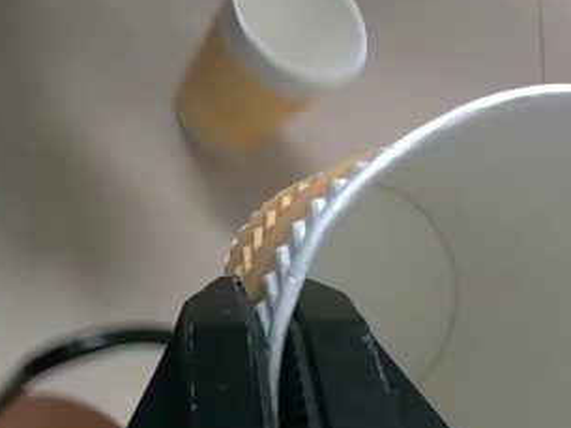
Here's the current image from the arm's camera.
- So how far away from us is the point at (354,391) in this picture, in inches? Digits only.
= 2.8
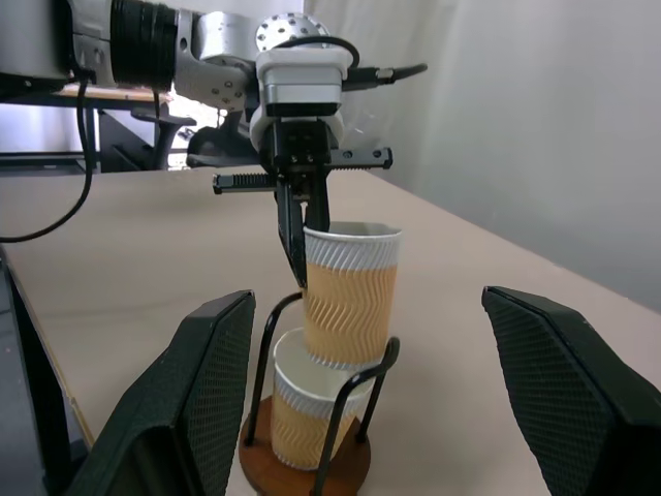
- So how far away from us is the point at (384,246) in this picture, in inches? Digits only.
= 9.1
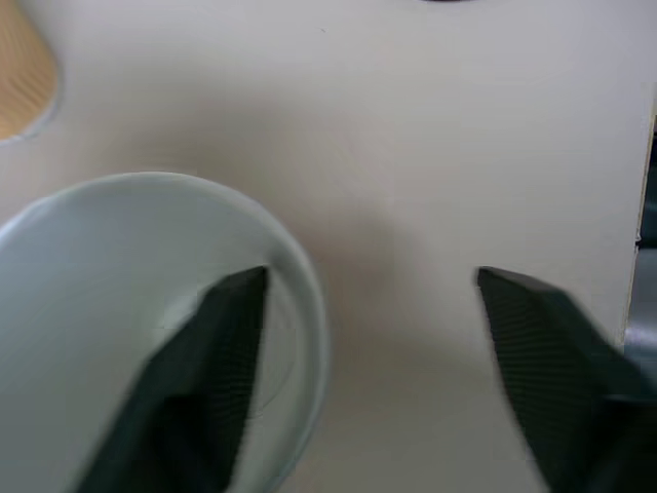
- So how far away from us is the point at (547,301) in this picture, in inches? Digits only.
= 2.9
